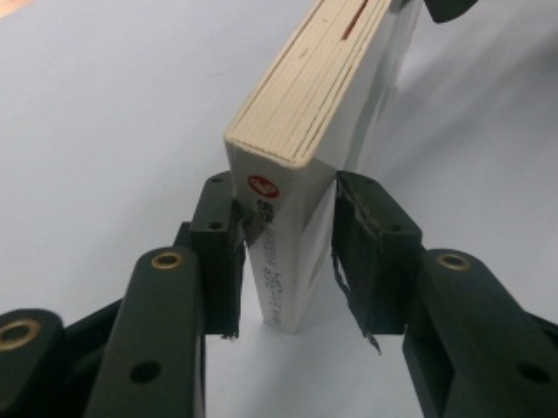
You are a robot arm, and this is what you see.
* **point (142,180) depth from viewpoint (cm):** 22
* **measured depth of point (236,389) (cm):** 16
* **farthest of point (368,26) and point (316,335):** point (316,335)
